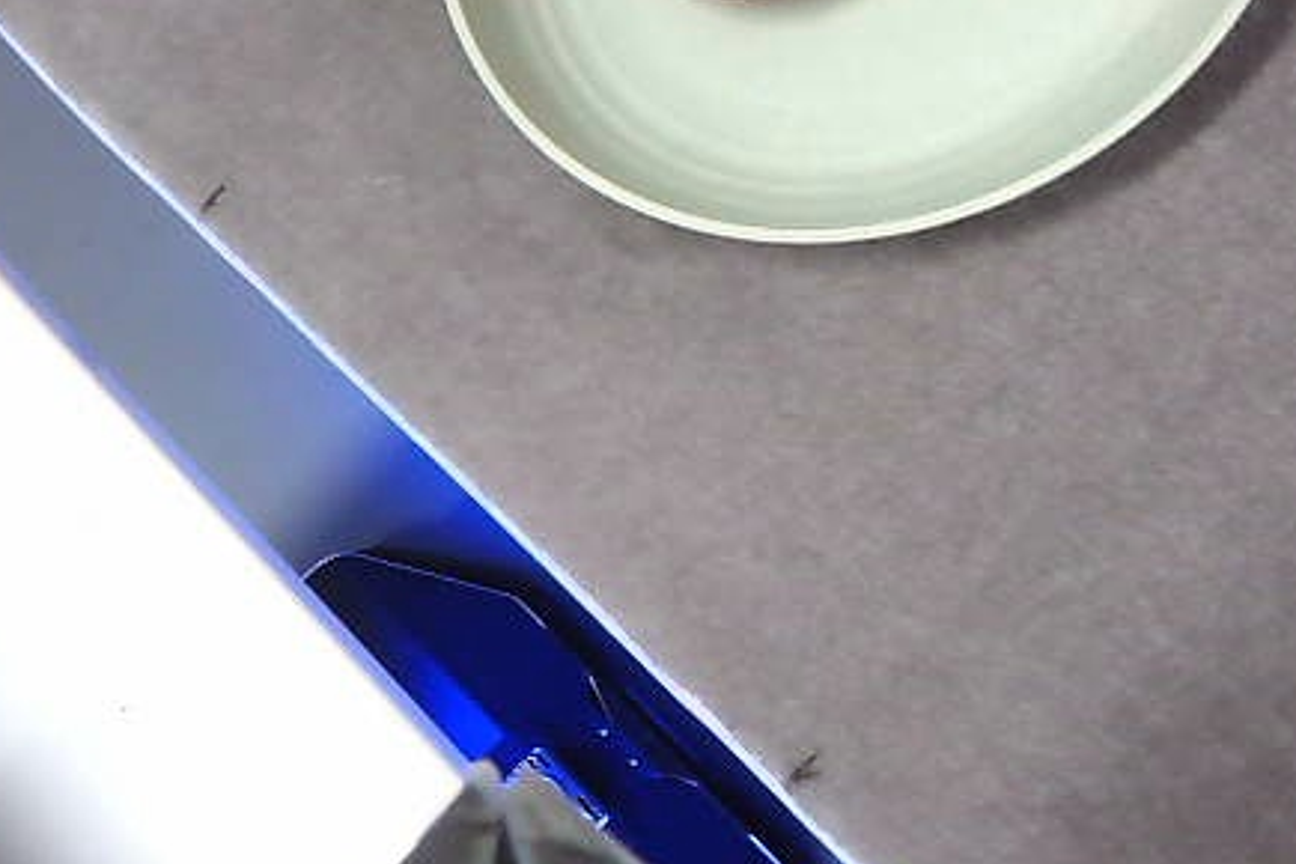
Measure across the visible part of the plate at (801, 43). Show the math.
Actual span ≈ 17.3 cm
Opposite edges: (463, 43), (1217, 43)
Span in the image = 1217 - 463 = 754 px
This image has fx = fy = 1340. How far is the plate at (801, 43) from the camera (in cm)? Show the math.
Distance = focal length × actual span / span in the image = 1340 × 17.3 / 754 = 30.7 cm
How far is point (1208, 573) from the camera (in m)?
0.295
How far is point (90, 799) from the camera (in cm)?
35.4
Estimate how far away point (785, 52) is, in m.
0.334
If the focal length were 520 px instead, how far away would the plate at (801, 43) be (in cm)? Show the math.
Distance = focal length × actual span / span in the image = 520 × 17.3 / 754 = 11.9 cm
